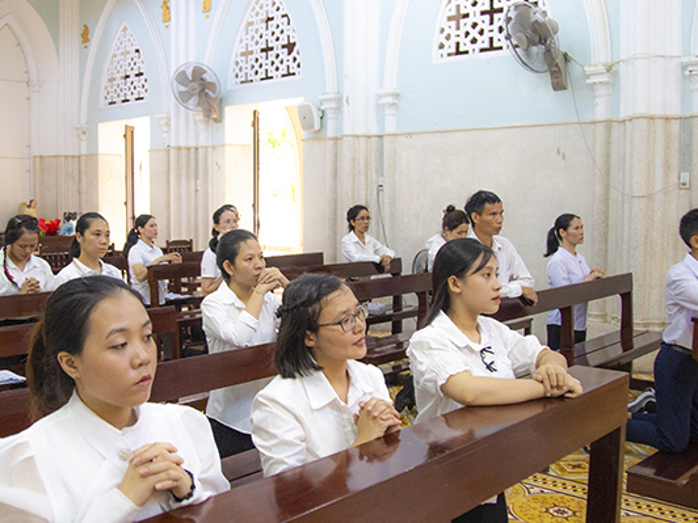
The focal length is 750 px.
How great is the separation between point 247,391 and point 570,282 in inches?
127

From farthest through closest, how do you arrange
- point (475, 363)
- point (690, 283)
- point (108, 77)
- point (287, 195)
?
1. point (287, 195)
2. point (108, 77)
3. point (690, 283)
4. point (475, 363)

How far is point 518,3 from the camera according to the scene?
6.82 metres

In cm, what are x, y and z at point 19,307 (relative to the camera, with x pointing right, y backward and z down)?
(-206, -453, 29)

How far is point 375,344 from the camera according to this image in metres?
5.37

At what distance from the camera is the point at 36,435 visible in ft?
4.85

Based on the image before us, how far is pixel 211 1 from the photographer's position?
34.2 feet

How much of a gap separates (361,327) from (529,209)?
5531 millimetres

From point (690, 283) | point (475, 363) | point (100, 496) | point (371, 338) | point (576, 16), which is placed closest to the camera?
point (100, 496)

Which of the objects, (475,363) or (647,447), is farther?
(647,447)

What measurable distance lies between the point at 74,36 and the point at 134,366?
1284 cm

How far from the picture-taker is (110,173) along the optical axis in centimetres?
1292

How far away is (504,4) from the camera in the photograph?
7.53 metres

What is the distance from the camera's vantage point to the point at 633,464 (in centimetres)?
448

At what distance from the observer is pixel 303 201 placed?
950cm

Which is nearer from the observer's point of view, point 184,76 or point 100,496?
point 100,496

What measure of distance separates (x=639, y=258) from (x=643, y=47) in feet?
5.83

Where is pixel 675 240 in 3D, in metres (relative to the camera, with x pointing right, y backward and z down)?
(2.70, -6.65, -0.18)

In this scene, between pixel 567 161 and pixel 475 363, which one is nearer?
pixel 475 363

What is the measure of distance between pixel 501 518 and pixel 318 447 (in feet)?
2.14

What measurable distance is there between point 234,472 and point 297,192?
45.9ft

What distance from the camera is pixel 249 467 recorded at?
9.47 ft

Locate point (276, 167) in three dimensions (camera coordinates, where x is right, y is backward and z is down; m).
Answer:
(-1.63, -16.64, -2.10)
